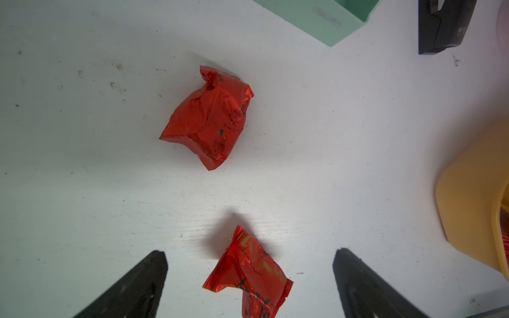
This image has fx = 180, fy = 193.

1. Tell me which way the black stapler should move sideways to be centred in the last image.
left
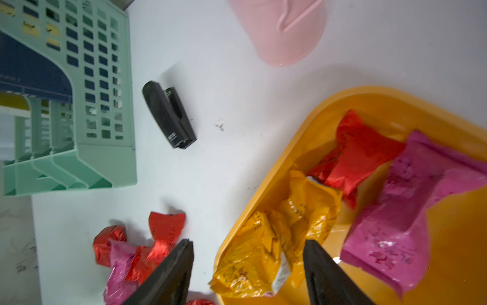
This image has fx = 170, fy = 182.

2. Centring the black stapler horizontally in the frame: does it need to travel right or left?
right
